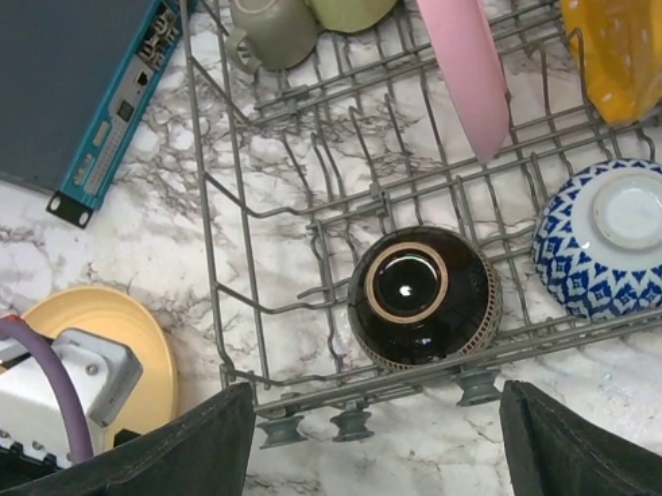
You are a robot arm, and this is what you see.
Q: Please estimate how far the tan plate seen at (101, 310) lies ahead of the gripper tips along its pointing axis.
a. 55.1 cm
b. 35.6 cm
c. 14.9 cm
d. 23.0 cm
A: d
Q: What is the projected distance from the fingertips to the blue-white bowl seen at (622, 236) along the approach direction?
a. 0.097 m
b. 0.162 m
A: b
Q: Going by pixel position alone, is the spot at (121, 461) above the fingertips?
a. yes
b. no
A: b
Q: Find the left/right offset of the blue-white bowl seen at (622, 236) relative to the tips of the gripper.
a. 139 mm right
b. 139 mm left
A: a
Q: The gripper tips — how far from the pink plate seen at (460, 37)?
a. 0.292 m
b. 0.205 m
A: b
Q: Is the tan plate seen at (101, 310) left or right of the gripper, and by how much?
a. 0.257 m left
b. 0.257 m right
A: a
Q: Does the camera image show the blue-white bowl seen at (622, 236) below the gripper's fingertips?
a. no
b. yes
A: a
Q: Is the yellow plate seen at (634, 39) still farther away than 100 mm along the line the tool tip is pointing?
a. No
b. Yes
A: b
